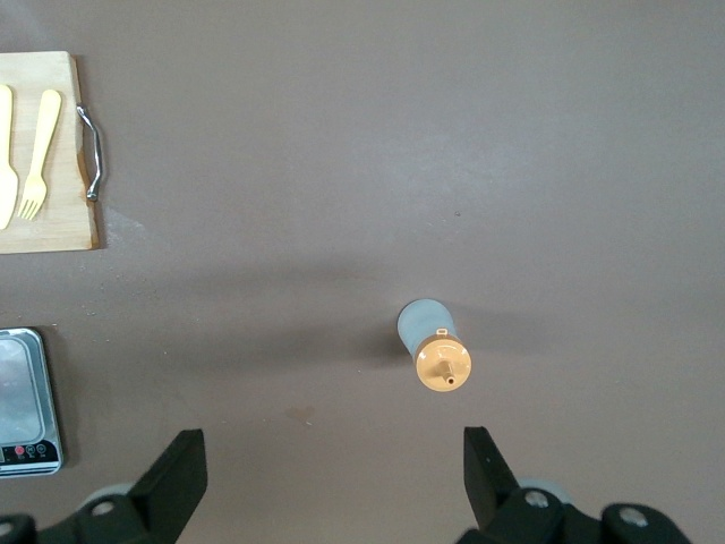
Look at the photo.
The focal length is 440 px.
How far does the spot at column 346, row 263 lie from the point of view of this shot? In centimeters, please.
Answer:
It's 56.7 cm away.
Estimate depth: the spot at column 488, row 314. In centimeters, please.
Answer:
Looks like 57.4 cm.
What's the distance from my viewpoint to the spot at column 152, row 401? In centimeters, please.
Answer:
The depth is 59.8 cm.
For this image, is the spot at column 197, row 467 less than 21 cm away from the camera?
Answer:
Yes
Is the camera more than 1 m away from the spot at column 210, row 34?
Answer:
No
